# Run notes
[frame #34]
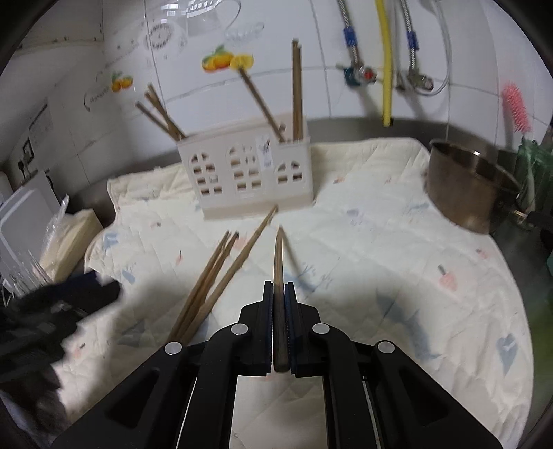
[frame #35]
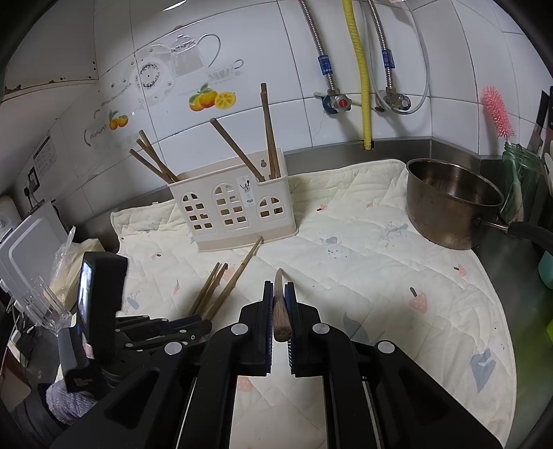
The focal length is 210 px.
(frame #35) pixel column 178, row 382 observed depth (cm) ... 4.9
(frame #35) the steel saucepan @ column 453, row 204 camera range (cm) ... 20.5
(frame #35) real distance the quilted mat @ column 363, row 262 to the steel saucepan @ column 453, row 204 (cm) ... 15.4
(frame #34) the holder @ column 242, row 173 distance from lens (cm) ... 29.6
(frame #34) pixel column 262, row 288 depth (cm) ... 22.6
